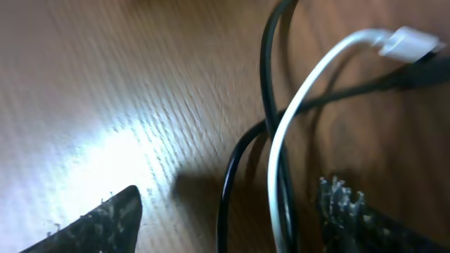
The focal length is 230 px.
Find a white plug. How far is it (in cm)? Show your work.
Position in the image: (410, 43)
Edges: (409, 61), (416, 30)
Size in the image = sqrt((416 - 409)**2 + (61 - 30)**2) = 32 px
True size ~ 1.3 cm
Depth = focal length * true size / size in the image = 230 * 1.3 / 32 = 9.3 cm
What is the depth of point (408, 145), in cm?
10.4
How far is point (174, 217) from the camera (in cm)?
11.7
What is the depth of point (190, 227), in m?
0.12
